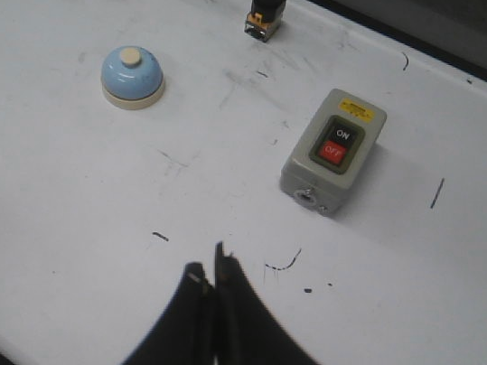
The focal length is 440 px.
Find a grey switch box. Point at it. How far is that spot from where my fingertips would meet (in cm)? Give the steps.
Where the fingertips would meet: at (216, 295), depth ≈ 11.7 cm
Grey switch box: at (323, 166), depth ≈ 36.3 cm
Ahead = object depth − fingertip depth = 36.3 − 11.7 = 24.6 cm
Right of the fingertips ≈ 9.3 cm
Down from the fingertips ≈ -3.8 cm
Distance = √(ahead² + right² + down²) = √(24.6² + 9.3² + (-3.8)²) = 26.6 cm
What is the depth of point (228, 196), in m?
0.401
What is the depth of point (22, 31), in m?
0.478
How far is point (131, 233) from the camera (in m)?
0.378
